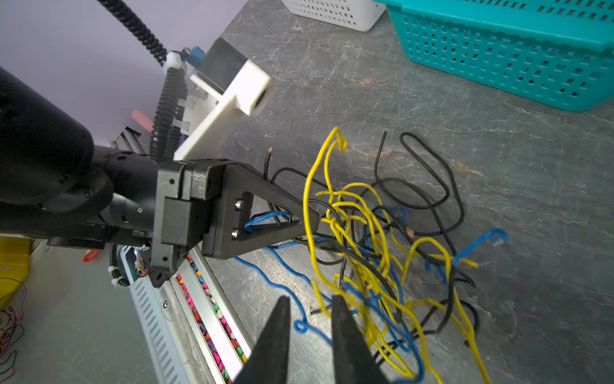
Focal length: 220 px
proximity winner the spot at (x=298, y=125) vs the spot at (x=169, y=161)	the spot at (x=169, y=161)
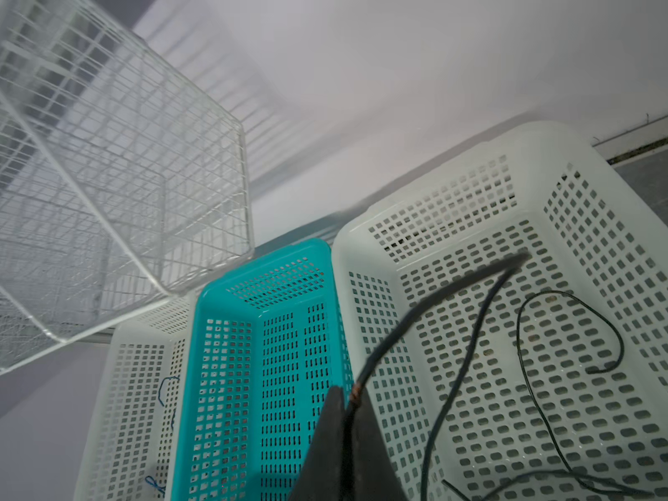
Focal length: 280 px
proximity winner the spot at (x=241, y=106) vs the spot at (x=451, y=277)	the spot at (x=241, y=106)
